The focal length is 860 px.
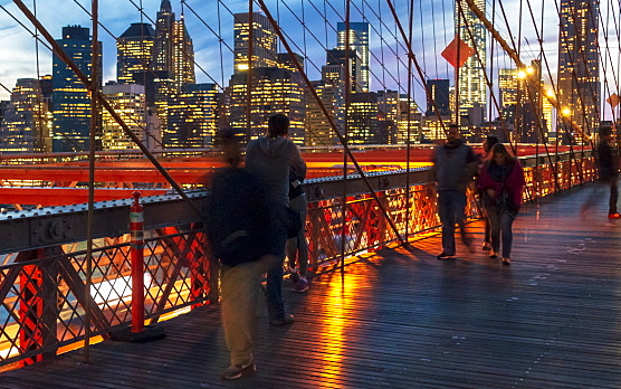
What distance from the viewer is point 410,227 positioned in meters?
12.2

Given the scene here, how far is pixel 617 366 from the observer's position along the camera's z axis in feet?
17.5

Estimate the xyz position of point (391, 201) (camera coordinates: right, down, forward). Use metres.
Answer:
(1.07, 0.09, 11.74)

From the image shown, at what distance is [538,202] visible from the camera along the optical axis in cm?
1804

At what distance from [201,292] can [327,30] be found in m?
21.1

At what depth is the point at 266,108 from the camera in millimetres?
22969

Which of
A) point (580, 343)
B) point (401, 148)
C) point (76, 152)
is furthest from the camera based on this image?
point (401, 148)

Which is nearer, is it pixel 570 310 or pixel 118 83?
pixel 570 310

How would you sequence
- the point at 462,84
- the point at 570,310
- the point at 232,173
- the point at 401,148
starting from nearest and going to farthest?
the point at 232,173 < the point at 570,310 < the point at 401,148 < the point at 462,84

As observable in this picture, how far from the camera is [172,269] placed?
264 inches

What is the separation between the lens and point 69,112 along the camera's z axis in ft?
74.4

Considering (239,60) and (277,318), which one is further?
(239,60)

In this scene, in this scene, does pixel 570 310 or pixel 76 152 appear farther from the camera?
pixel 76 152

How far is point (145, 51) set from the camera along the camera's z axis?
20751 millimetres

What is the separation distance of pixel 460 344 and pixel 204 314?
2011 mm

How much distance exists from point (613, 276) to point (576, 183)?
1740 cm

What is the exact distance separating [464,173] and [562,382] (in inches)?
198

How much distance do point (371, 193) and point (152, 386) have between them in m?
5.38

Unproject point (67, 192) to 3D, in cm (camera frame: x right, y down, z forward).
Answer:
(-320, -2, 1116)

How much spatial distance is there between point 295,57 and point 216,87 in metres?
10.8

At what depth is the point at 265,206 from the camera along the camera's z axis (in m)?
5.11

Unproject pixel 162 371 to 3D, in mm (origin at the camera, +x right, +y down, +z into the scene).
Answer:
(-880, 1049, 5136)

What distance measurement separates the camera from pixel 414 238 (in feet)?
38.9
